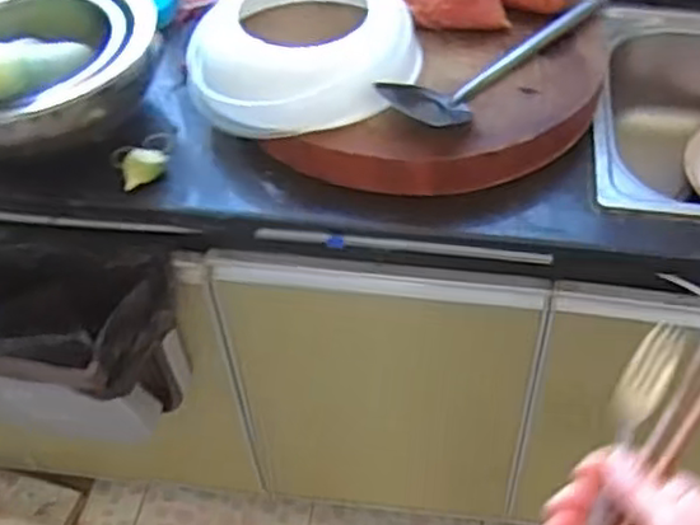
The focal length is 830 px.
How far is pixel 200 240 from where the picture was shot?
36.30 inches

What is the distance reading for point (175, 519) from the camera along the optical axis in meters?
1.432

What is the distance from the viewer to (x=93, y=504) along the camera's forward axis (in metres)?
1.427

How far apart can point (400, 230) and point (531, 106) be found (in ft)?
0.603

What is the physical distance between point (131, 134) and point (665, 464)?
2.144 ft

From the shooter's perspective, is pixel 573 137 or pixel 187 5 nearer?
pixel 573 137

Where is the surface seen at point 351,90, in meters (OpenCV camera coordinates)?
(0.003, -0.170, 0.815)

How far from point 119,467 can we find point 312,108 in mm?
883

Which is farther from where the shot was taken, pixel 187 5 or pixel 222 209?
pixel 187 5

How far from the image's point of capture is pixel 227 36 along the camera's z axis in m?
0.866

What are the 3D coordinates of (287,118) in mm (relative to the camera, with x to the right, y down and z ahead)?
(-61, -143, 820)

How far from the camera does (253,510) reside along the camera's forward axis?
1.448m

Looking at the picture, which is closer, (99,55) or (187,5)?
(99,55)

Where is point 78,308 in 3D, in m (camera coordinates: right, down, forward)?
(-0.275, 0.046, 0.869)

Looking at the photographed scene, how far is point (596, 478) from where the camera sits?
42.8 centimetres

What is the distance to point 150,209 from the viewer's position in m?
0.863

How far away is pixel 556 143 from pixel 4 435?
41.68 inches

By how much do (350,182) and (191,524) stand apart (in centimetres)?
83.6

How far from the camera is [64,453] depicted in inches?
56.04

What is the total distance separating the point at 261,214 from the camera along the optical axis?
84.4cm

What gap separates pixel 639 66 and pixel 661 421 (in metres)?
0.728
